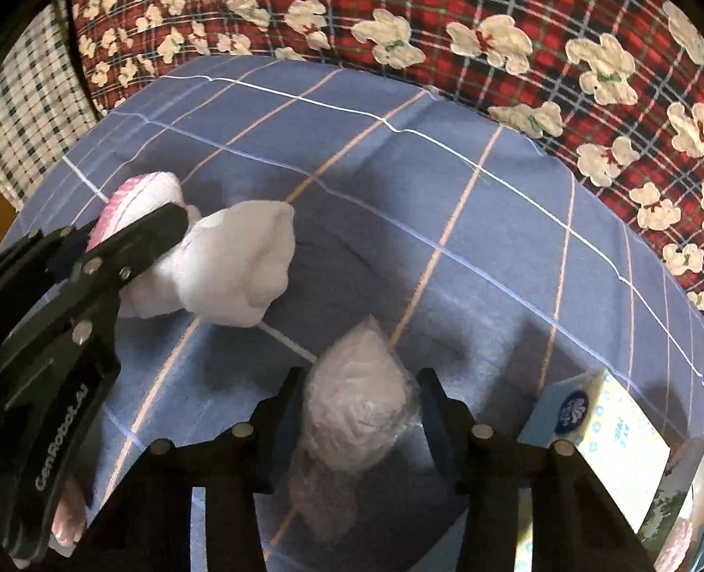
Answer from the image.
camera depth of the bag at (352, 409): 10 cm
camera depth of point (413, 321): 14 cm
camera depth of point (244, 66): 26 cm
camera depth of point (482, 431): 7 cm
